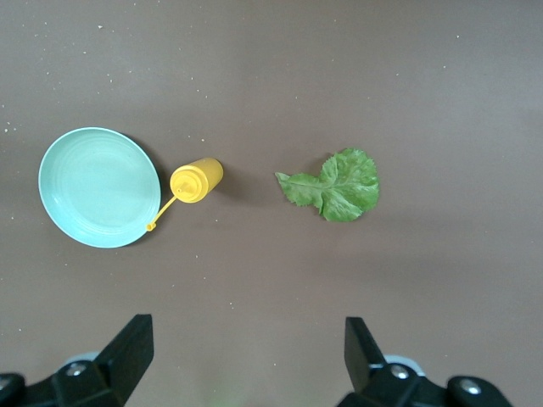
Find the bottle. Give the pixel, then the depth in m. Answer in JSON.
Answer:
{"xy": [194, 182], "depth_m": 0.395}

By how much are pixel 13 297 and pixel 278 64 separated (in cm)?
63.2

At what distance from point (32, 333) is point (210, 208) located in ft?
1.409

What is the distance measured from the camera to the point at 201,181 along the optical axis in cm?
39.9

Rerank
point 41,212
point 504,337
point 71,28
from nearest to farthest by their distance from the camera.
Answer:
point 71,28 < point 41,212 < point 504,337

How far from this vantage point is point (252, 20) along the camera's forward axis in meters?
0.490

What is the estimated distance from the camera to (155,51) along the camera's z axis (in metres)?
0.501

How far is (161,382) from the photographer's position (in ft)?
2.093

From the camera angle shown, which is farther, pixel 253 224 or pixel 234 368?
pixel 234 368

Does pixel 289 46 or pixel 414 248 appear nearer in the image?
pixel 289 46

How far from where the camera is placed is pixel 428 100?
51.2 centimetres

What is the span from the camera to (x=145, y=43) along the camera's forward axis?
1.638 feet

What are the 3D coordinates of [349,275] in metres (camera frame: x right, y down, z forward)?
(0.134, 0.125, 0.581)

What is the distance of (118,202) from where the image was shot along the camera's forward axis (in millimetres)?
551

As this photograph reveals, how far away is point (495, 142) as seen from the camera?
1.720 ft

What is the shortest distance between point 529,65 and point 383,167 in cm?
26.4

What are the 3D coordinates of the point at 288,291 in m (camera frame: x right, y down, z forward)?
(0.026, 0.155, 0.589)

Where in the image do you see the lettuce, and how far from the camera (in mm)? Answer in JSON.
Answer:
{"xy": [333, 186], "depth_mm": 535}

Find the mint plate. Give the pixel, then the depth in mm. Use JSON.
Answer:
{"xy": [98, 187], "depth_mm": 546}

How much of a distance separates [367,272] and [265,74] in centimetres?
37.5
